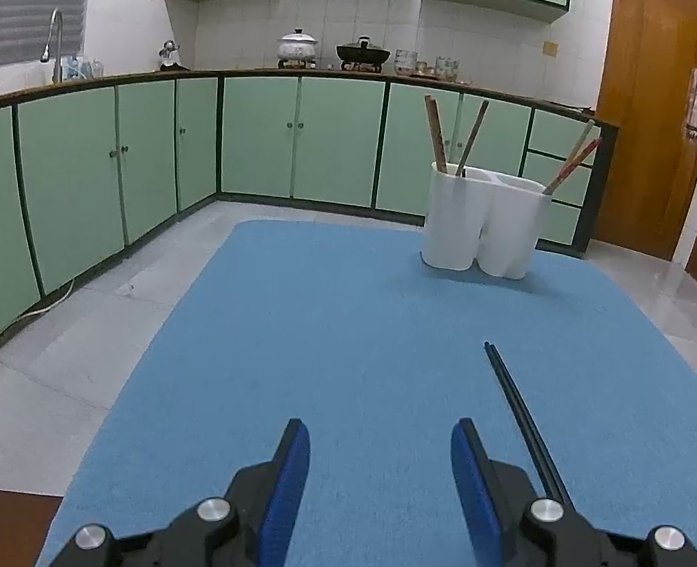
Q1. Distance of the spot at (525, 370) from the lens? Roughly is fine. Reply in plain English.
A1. I'd say 0.4 m.

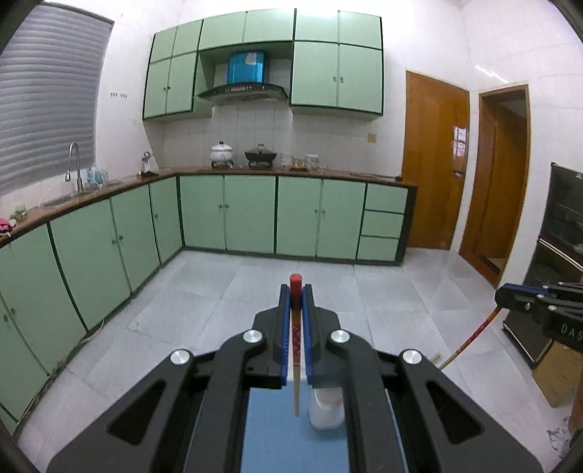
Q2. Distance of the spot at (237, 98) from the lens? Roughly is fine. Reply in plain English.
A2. I'd say 1.9 m.

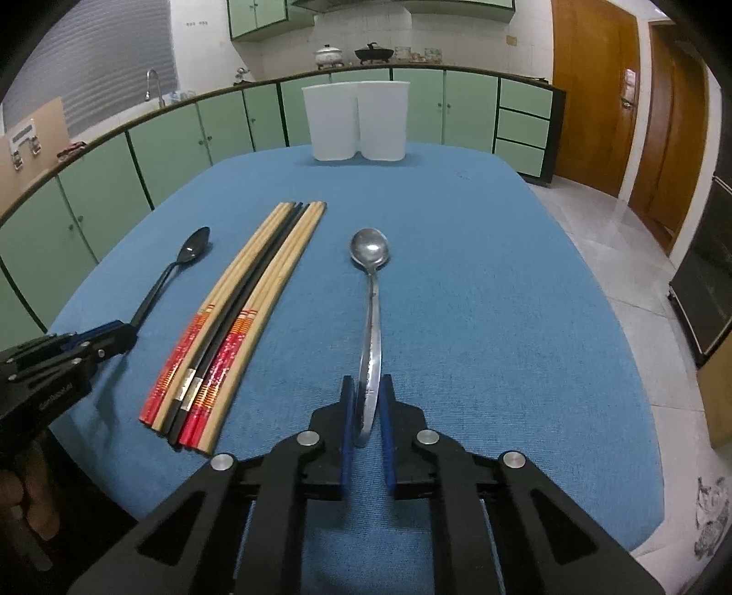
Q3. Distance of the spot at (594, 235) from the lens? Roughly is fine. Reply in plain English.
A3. I'd say 1.2 m.

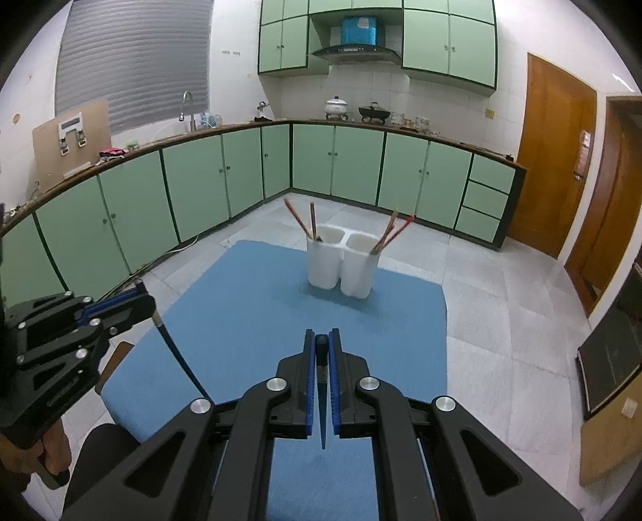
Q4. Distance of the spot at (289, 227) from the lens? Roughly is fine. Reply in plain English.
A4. I'd say 1.9 m.

